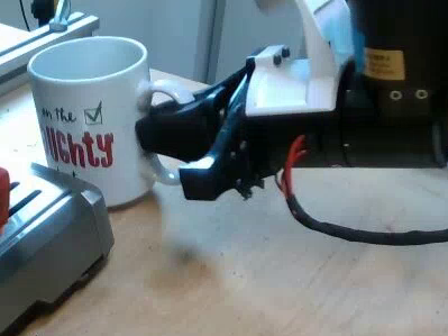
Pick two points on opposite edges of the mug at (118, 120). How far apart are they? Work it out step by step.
True size ≈ 11.9 cm
Edges: (100, 38), (135, 199)
Size in the image = √((135 - 100)² + (199 - 38)²) = 165 px
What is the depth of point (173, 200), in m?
0.50
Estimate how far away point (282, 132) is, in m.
0.38
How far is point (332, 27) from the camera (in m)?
0.35
